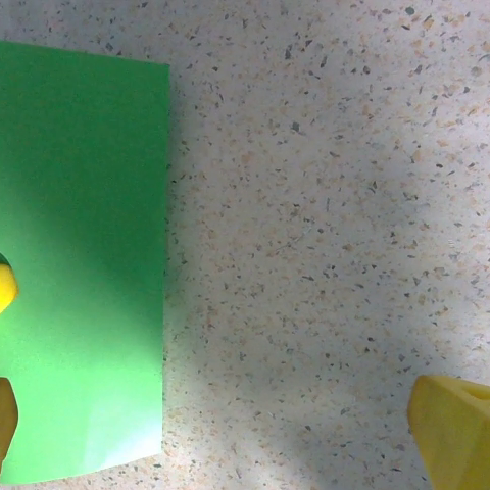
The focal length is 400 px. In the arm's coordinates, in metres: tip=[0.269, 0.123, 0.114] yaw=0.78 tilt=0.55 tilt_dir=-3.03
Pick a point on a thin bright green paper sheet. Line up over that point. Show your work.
Thin bright green paper sheet: at (50, 135)
Where the gripper would land: (306, 295)
Offset right in the picture ≈ -0.091 m
Offset up in the picture ≈ 0.072 m
Picture right, in the arm's axes = (cos(yaw), sin(yaw)) = (cos(0.78), sin(0.78)) = (0.711, 0.703)
Picture up, in the arm's axes = (-sin(yaw), cos(yaw)) = (-0.703, 0.711)
Move = offset right × picture right + offset up × picture up = -0.091 × (0.711, 0.703) + 0.072 × (-0.703, 0.711) = (-0.115, -0.013) m
New position = tip + move = (0.269, 0.123) + (-0.115, -0.013) = (0.154, 0.110) m
Length of the move = √((-0.115)² + (-0.013)²) = 0.116 m
Already lined up (within 0.02 m)? 0.116 ≥ 0.02, so no
